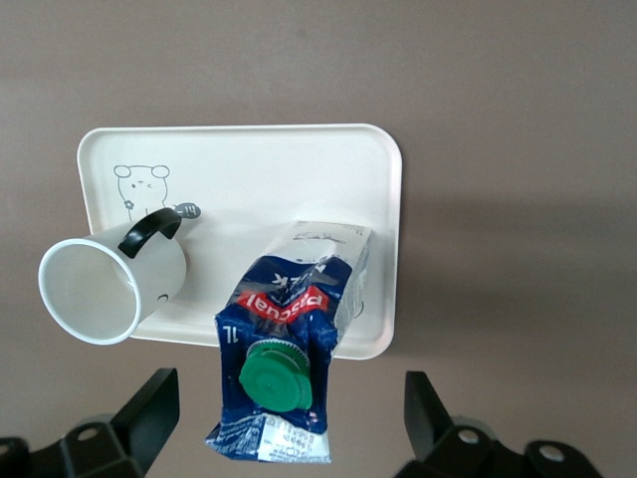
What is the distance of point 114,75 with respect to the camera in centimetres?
35.0

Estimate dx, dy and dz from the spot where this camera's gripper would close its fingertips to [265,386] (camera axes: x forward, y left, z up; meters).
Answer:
(0.008, 0.014, -0.006)

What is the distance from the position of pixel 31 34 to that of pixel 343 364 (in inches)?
17.02

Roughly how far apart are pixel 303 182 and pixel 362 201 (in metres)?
0.056

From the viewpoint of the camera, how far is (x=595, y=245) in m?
0.315

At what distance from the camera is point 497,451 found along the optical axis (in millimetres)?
101

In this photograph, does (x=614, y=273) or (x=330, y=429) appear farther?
(x=330, y=429)

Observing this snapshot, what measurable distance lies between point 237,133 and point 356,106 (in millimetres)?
108

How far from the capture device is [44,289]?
0.323 meters

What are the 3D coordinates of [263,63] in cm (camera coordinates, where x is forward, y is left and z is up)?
(32.3, 4.9, 14.9)

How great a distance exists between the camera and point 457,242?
0.335 m

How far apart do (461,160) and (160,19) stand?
28.2 cm

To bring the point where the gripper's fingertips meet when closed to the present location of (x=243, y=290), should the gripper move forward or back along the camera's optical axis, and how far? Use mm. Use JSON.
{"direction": "forward", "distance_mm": 37}

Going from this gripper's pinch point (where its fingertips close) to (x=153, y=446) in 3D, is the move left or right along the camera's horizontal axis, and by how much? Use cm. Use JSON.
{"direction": "left", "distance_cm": 4.5}

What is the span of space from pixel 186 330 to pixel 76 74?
0.271 meters

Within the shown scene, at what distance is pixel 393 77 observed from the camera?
307 mm

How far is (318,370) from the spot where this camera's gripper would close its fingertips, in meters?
0.014

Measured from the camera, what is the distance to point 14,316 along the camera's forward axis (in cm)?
45.7

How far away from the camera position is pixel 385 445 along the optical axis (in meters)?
0.411

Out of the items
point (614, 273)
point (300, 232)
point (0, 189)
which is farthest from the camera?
point (0, 189)

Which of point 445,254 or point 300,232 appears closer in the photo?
point 300,232

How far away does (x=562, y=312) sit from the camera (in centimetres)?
33.5

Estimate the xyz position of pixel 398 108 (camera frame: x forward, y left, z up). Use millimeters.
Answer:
(313, -63, 108)

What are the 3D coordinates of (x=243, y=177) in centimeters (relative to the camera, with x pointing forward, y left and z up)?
(35.3, 7.1, 5.7)

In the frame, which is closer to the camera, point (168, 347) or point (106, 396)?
point (168, 347)

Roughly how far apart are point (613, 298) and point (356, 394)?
0.821ft

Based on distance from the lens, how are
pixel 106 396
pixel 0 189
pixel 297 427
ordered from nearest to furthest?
pixel 297 427, pixel 0 189, pixel 106 396
